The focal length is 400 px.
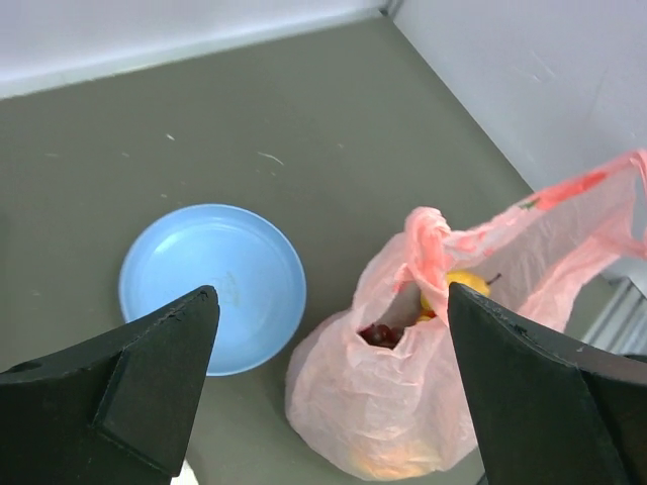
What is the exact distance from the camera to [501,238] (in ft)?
1.328

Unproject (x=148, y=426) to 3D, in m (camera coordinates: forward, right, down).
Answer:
(0.094, -0.043, 0.044)

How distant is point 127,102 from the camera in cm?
52.3

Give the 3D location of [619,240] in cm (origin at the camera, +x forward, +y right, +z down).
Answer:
(38.7, 28.8, -0.2)

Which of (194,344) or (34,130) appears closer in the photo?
(194,344)

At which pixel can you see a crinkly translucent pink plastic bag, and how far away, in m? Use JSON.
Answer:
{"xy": [385, 414], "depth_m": 0.301}

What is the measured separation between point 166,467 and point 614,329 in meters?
0.791

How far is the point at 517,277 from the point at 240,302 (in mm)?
329

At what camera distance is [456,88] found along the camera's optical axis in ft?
2.628

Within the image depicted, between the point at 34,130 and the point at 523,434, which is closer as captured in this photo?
the point at 523,434

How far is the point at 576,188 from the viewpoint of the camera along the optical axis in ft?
1.225

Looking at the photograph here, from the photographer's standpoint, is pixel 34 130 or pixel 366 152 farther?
pixel 366 152

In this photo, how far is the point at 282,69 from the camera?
2.129 ft

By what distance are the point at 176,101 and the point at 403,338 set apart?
48.3cm

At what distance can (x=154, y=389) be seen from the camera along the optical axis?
0.315 ft

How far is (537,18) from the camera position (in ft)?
2.167

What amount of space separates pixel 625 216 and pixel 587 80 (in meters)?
0.394

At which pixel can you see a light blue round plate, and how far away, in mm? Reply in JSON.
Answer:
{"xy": [247, 293], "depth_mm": 471}

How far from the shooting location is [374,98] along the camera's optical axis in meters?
0.699
